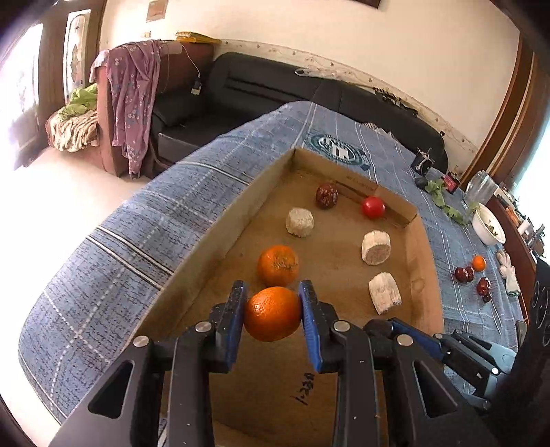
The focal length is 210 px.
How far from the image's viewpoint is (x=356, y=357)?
6.0 cm

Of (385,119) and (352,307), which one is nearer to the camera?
(352,307)

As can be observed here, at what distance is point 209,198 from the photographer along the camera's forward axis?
8.16 inches

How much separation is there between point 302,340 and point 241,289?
0.065 m

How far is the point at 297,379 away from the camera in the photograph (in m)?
0.115

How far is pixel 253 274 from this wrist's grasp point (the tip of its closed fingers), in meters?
0.037

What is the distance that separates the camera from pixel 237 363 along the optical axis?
11.4 centimetres

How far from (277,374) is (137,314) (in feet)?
0.340

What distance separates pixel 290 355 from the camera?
126 mm

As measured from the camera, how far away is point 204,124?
3.712 feet

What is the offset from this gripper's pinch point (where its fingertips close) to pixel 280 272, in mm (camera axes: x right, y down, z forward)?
(5, -6, 15)

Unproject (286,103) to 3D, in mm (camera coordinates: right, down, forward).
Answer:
(81, -825, 1196)

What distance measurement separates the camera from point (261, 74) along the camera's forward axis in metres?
1.144

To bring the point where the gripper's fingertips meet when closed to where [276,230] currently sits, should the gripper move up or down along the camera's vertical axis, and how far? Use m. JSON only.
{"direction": "up", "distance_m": 0.035}

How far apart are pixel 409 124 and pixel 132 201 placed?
1511 millimetres

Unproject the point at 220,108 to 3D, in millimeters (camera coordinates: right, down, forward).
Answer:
(-374, -860, 1277)

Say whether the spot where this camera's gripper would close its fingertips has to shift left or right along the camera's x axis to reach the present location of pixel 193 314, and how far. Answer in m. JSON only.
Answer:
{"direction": "left", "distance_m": 0.055}

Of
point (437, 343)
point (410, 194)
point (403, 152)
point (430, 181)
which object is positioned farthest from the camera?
point (403, 152)

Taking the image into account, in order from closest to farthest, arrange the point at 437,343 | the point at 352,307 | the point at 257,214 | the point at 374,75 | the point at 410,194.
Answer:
the point at 437,343, the point at 352,307, the point at 257,214, the point at 410,194, the point at 374,75

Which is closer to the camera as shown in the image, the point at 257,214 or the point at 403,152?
the point at 257,214

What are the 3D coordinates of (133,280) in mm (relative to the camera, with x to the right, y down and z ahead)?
(-105, 37, 130)

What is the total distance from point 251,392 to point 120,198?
4.691 feet

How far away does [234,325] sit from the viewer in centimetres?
8.3

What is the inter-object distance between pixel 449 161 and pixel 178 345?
1.906 meters

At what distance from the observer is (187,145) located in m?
0.989

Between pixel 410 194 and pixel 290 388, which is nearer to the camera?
pixel 290 388

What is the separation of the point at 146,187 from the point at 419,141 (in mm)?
1518
